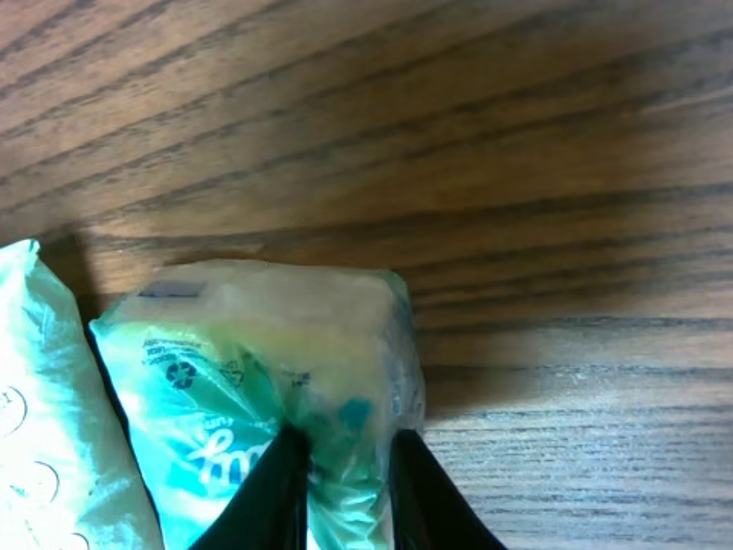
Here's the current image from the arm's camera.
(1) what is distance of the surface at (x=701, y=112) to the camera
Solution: 70 mm
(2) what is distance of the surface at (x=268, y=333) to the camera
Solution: 82 mm
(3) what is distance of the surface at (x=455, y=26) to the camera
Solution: 73 mm
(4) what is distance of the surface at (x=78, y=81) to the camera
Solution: 91 mm
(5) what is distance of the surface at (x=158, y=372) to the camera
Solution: 86 mm
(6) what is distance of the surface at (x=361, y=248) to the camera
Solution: 91 mm
